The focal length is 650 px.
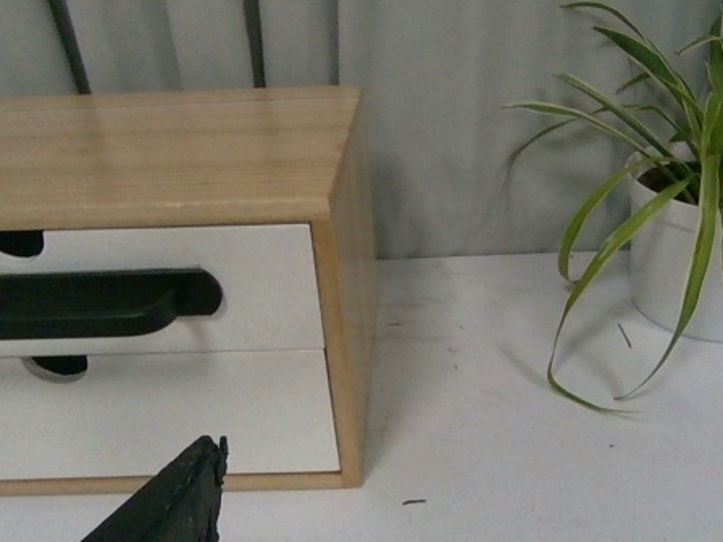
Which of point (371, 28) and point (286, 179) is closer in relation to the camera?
point (286, 179)

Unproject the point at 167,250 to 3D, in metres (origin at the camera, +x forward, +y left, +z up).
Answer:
(0.347, 0.102, 0.010)

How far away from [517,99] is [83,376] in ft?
1.473

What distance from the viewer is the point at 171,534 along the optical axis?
84mm

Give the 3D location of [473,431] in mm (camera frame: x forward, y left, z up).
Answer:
(476, -85, -121)

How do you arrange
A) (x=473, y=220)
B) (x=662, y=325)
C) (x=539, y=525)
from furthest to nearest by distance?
1. (x=473, y=220)
2. (x=662, y=325)
3. (x=539, y=525)

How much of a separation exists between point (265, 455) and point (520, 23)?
1.415 feet

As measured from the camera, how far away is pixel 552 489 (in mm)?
421

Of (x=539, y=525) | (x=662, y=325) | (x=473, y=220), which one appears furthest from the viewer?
(x=473, y=220)

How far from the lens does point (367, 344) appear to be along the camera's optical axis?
0.507 metres

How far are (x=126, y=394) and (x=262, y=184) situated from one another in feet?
0.514

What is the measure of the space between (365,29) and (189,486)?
1.816 ft

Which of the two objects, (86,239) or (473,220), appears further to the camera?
(473,220)

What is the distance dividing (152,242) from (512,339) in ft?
1.138

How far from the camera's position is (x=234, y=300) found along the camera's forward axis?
0.360 m

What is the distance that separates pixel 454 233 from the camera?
70.7cm

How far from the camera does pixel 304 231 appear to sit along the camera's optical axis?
1.105ft

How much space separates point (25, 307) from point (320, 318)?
0.150 meters

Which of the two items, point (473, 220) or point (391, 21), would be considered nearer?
point (391, 21)

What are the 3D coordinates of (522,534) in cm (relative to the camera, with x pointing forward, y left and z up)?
(39.1, -10.1, -16.6)

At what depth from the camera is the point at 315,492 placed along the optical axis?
0.435 metres

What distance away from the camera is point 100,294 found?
34.2 centimetres

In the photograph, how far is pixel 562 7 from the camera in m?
0.568
